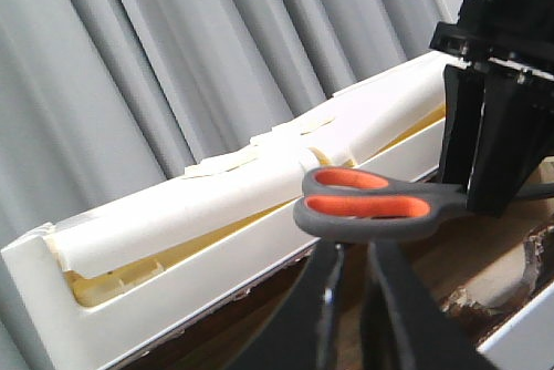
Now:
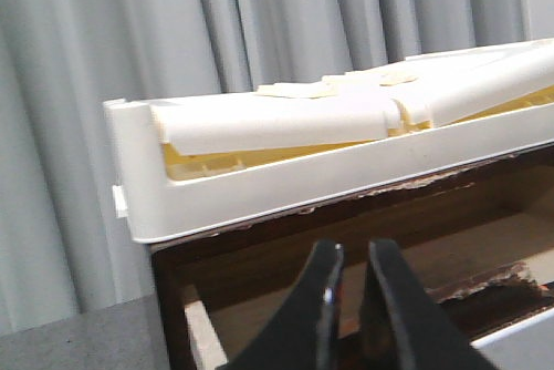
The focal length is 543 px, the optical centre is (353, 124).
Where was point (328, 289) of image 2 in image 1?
on the gripper
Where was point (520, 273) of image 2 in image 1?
[459, 299]
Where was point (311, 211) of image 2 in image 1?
[246, 293]
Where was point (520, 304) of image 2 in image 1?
[469, 331]
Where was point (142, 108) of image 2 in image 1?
[33, 240]
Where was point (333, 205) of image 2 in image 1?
[270, 279]
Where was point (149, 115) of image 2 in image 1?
[44, 246]
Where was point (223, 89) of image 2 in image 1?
[168, 175]
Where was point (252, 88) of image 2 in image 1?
[197, 165]
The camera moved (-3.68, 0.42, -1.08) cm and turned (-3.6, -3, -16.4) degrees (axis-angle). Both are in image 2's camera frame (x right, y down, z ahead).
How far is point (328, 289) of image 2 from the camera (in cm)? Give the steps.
Match in image 1: it moves with the camera, so can't triangulate
Depth ≈ 8.9 cm
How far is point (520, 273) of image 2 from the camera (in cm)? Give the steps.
Match in image 1: (459, 299)
Lens distortion: small
With the camera's turn undone = (459, 299) rotated by (3.6, 3, 16.4) degrees = (437, 290)
Disparity in x = 437 − 520 = -83 px
Pixels from centre = 437 − 353 = 84 px
Depth = (focal length × move right − pixels from centre × move ahead) / disparity = (543 × (-3.68) − 84 × (-1.08)) / (-83) = (-1998.24 − (-90.72)) / (-83) = -1907.52 / (-83) = 23.0 cm
